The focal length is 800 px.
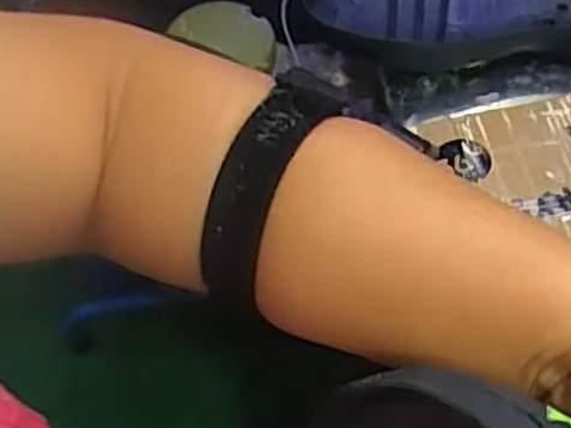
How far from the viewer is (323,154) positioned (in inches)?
10.18

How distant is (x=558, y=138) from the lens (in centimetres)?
44.4

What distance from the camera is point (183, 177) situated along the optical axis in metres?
0.267

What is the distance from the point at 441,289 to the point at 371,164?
1.89 inches

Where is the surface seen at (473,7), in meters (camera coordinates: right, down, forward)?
(0.124, -0.135, 0.508)

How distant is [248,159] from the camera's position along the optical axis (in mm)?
263

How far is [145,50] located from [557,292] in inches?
6.32

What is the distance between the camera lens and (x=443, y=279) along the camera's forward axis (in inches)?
9.53

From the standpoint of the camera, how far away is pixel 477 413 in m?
0.212

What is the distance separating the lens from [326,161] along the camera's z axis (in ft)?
0.841

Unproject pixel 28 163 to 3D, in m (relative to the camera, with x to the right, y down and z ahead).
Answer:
(-0.074, -0.015, 0.243)

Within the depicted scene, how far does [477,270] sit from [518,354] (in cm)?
2.8

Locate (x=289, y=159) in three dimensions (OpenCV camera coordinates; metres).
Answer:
(0.002, -0.018, 0.260)

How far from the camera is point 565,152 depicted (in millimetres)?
439

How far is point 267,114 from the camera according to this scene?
0.876ft
